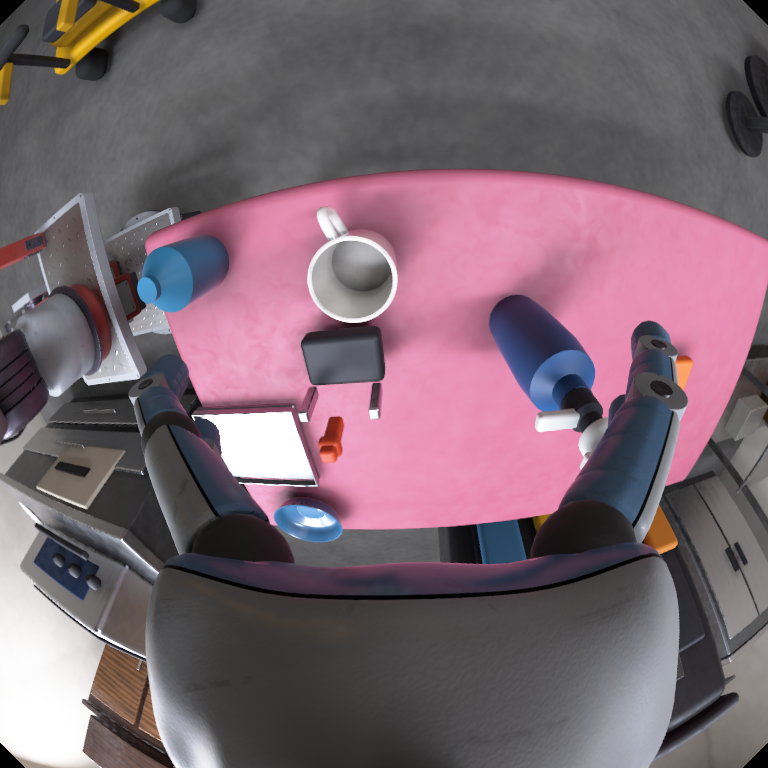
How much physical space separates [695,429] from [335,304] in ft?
2.76

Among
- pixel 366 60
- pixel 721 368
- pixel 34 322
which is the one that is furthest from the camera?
pixel 366 60

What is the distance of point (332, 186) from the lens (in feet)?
1.04

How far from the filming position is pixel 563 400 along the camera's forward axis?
0.24 m

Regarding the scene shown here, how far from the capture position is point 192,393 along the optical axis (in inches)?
54.43

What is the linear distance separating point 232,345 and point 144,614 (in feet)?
4.15

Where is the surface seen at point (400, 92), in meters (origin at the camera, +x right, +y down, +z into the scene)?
(0.055, -0.968, 0.736)

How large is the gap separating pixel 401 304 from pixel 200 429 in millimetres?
312

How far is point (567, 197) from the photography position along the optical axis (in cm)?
29.9

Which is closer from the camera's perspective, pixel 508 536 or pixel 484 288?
pixel 484 288

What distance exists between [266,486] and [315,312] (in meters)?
0.41

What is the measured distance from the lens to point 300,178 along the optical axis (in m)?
0.92

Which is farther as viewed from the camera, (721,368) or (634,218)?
(721,368)

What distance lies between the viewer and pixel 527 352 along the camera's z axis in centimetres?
28.0

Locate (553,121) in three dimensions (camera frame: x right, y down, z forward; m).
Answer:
(0.600, -0.930, 0.732)

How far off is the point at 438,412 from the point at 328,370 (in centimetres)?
19.0

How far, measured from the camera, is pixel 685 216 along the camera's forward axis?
0.895 feet

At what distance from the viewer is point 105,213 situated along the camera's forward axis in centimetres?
91.8

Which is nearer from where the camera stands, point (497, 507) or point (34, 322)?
point (34, 322)

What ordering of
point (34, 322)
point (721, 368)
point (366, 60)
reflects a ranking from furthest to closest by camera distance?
point (366, 60)
point (721, 368)
point (34, 322)

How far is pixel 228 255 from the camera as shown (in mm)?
361

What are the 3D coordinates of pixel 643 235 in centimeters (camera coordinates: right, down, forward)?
(36.6, -20.9, 30.6)

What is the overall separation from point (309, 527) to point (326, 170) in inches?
42.85
